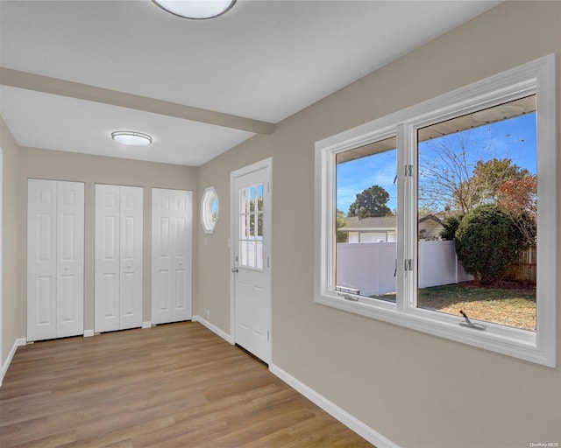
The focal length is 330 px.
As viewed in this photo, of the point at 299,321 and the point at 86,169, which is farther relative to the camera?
the point at 86,169

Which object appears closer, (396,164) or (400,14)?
(400,14)

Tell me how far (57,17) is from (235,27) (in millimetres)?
884

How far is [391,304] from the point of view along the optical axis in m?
2.15

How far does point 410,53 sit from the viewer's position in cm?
198

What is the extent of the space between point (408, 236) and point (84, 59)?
230cm

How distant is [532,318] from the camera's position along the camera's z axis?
4.95ft

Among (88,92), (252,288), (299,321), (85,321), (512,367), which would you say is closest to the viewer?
(512,367)

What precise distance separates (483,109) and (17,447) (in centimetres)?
347

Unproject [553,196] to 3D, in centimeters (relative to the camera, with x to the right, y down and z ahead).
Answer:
(114, -12, 137)

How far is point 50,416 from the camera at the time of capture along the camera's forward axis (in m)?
2.48

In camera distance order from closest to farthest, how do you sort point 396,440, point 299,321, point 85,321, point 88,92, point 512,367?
point 512,367 < point 396,440 < point 88,92 < point 299,321 < point 85,321

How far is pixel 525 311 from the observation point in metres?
1.55

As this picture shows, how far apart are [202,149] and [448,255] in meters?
3.24

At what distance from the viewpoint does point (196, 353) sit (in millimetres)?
3779

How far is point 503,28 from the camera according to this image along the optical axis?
1.56 m

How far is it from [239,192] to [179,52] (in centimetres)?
218

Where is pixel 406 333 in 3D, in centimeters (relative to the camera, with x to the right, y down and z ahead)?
(76, 67, 199)

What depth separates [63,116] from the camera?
3.05m

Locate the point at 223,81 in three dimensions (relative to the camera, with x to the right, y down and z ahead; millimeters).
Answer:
(-408, -1027, 2365)

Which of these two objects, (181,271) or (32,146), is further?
(181,271)

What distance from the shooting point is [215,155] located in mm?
4547

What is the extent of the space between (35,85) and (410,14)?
239 cm
